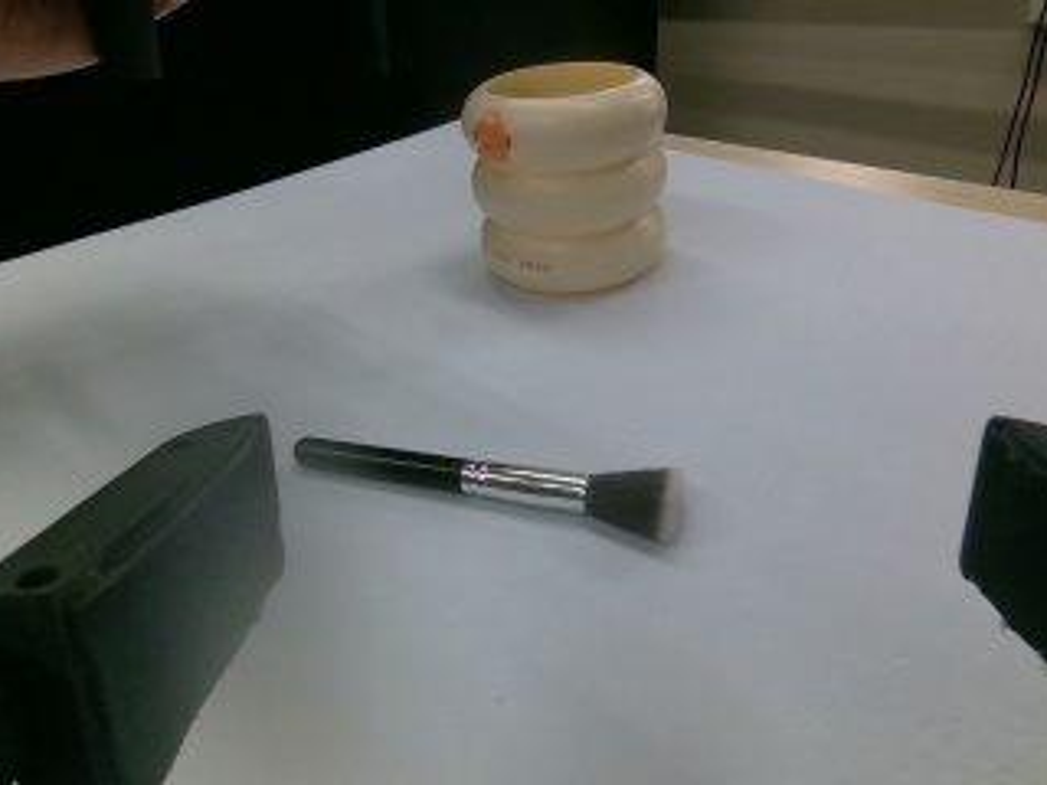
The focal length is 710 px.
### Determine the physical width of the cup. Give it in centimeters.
9.7 cm

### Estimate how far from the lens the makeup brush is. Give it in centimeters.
It's roughly 22.8 cm from the lens.

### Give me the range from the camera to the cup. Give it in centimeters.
31.9 cm from the camera.

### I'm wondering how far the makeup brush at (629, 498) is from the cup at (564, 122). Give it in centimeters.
~18.1 cm

